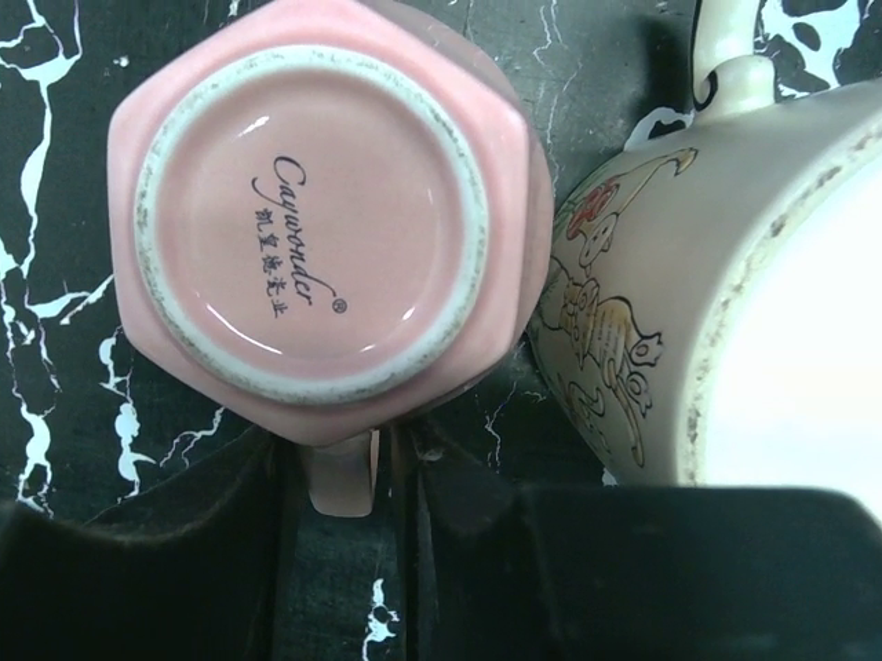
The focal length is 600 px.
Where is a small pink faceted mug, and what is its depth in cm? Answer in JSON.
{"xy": [330, 175], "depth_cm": 8.1}
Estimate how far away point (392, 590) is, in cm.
21.6
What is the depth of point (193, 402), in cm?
20.4
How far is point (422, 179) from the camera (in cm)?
7.9
